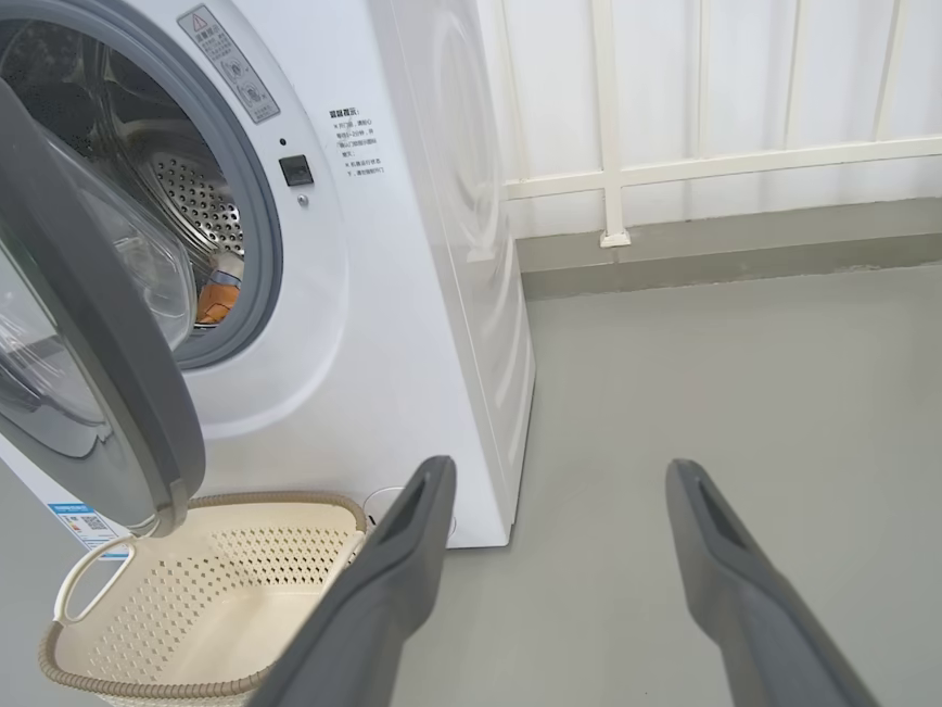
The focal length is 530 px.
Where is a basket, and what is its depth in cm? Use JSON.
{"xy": [170, 645], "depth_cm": 57.4}
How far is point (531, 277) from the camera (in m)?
1.151
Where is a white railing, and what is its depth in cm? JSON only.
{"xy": [938, 143], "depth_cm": 105.4}
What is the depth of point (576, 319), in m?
1.108
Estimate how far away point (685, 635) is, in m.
0.507
